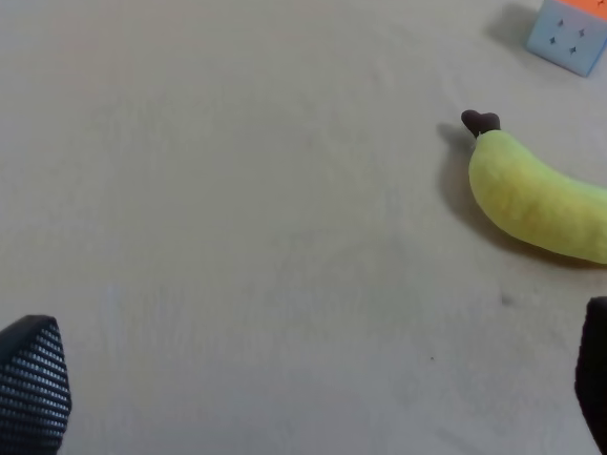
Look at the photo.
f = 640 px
How far must I translate sideways so my jaws align with the plush banana located at (547, 204)? A rough figure will do. Say it as you would aloud.
fifteen centimetres to the right
Question for the scene: gripper goes 43 centimetres ahead in its facing direction — is the plush banana located at (547, 204) still beyond it? Return a boolean.
false
